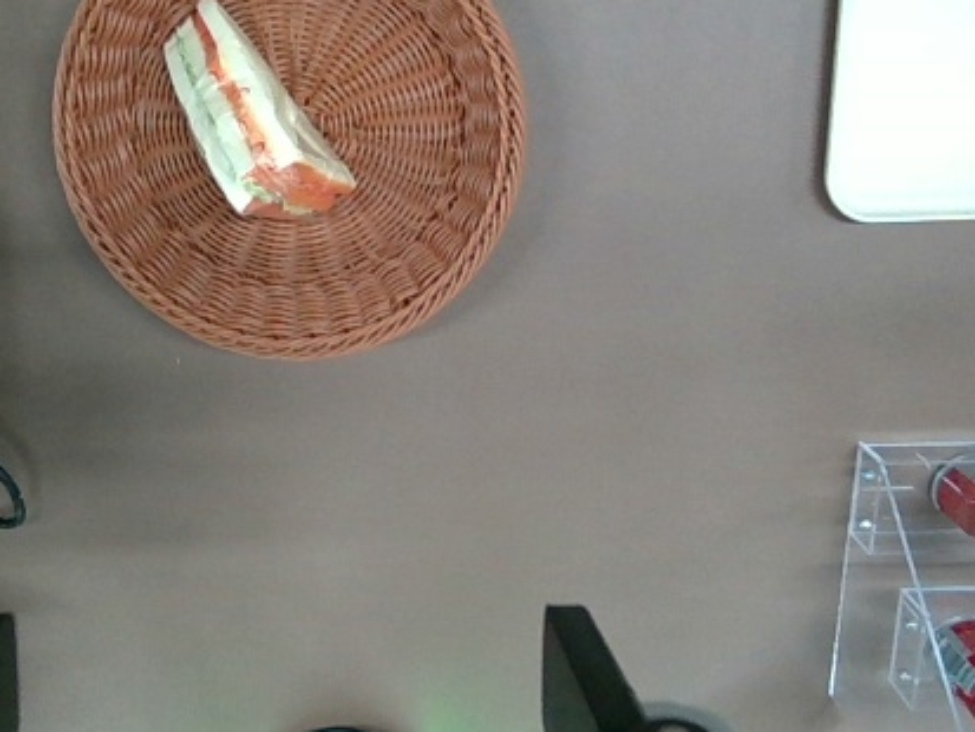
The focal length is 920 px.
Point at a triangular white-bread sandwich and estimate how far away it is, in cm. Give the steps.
Pixel: (272, 161)
Edge pixels: (173, 33), (310, 214)
Size in pixels = √((310 − 173)² + (214 − 33)²) = 227 px
Actual size ≈ 14.1 cm
Distance from the camera = focal length × actual size / size in pixels = 920 × 14.1 / 227 = 57.1 cm
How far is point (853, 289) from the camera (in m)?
0.644
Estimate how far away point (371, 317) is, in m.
0.611
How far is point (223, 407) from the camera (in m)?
0.667
